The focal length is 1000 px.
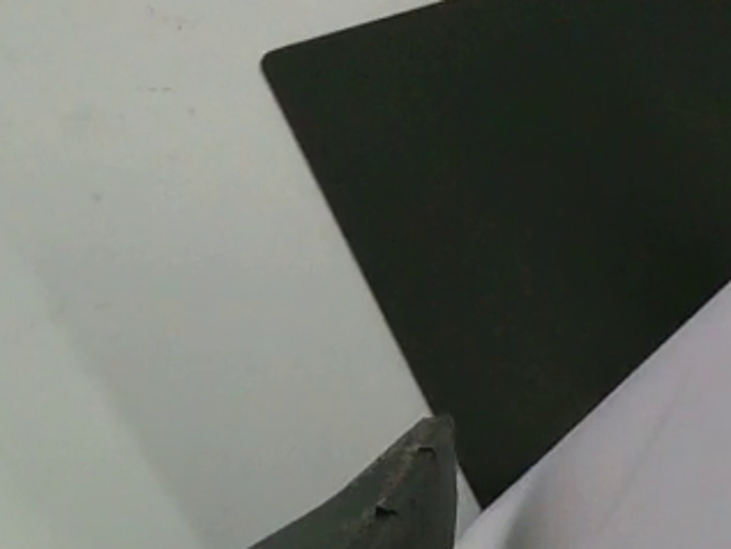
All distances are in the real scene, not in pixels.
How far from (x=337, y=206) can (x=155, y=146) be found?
6.2 cm

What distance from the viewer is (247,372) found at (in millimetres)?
318

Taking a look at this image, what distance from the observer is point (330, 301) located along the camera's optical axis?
0.33 m

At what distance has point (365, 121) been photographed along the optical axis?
357 mm

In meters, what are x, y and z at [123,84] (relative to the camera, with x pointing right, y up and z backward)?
(-0.078, 0.063, -0.359)

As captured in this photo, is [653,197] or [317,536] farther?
[653,197]

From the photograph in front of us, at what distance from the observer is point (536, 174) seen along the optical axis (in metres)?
0.35

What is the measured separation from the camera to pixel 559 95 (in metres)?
0.37

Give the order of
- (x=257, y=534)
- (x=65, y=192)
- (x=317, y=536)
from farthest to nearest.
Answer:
1. (x=65, y=192)
2. (x=257, y=534)
3. (x=317, y=536)

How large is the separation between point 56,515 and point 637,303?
19.1 centimetres

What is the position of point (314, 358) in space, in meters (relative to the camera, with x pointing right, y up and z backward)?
(-0.014, -0.027, -0.321)

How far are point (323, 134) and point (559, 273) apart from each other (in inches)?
3.69

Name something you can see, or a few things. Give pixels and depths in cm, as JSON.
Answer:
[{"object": "folder", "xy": [609, 181], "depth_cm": 35.3}]

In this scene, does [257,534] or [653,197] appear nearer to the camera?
[257,534]

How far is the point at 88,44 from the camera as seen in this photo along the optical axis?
36.4 centimetres

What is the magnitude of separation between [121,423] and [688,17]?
0.26 metres

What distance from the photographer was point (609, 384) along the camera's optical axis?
320mm

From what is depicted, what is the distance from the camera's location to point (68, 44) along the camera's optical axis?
14.33 inches
